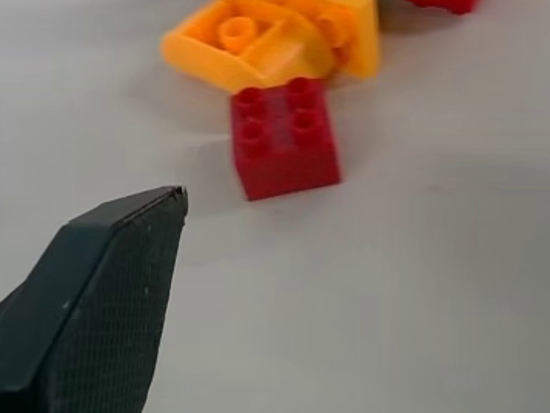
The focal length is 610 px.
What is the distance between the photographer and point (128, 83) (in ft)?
0.720

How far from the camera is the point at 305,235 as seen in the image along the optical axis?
0.158 m

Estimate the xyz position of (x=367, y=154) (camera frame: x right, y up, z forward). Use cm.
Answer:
(2.7, 1.5, 17.2)

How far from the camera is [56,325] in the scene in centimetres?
6.4

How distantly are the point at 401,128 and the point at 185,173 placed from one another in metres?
0.065

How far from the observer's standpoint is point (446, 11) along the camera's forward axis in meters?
0.208

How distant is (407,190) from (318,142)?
2.7 cm

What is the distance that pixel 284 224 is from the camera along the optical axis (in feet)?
0.531

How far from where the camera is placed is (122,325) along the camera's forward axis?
76 millimetres

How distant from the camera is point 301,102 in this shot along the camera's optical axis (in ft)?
0.560

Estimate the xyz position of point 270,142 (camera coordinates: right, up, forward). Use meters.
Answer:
(-0.001, 0.017, 0.163)

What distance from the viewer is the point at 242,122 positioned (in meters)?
0.170

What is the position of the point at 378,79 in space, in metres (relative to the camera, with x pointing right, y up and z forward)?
(0.033, 0.041, 0.192)

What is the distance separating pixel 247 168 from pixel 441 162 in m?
0.053

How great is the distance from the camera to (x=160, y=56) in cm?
22.7
